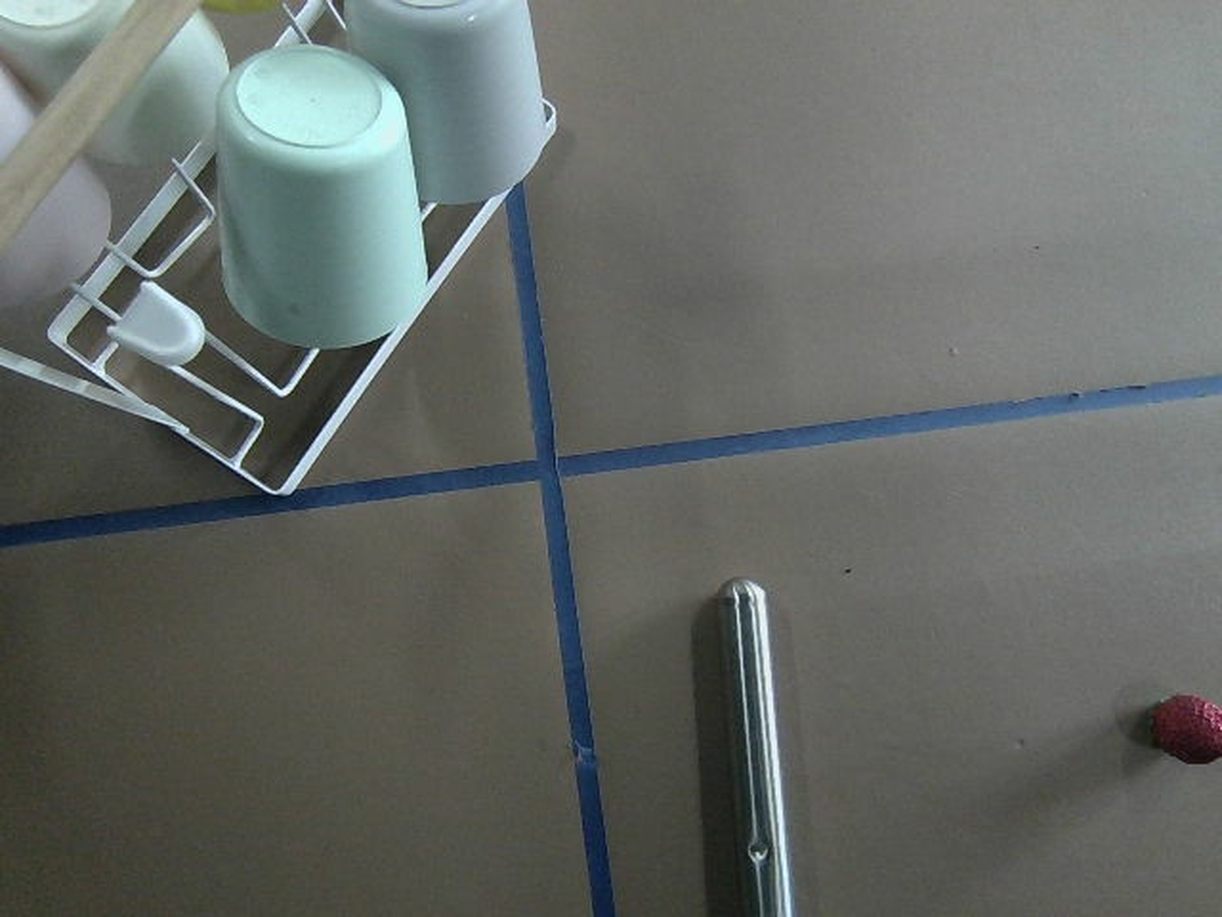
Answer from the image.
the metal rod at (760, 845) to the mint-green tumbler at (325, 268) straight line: 30 cm
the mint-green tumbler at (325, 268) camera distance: 30 cm
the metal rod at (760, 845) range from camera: 39 cm
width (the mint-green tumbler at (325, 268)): 6 cm
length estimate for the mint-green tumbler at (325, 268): 10 cm
